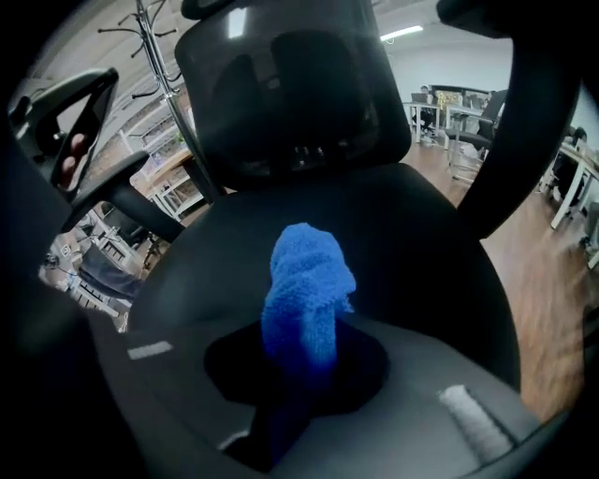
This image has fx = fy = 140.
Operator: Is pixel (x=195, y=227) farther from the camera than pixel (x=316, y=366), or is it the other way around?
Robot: pixel (x=195, y=227)
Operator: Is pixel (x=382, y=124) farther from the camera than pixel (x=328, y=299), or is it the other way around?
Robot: pixel (x=382, y=124)
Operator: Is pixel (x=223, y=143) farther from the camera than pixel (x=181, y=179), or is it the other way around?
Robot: pixel (x=181, y=179)
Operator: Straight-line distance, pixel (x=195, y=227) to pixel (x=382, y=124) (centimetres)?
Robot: 43.4 cm
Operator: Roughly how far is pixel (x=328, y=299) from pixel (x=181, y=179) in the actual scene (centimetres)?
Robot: 312.8 cm
